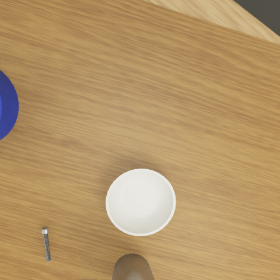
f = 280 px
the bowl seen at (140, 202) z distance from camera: 34 centimetres
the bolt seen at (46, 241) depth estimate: 33 centimetres
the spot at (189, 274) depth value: 36 centimetres
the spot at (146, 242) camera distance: 35 centimetres
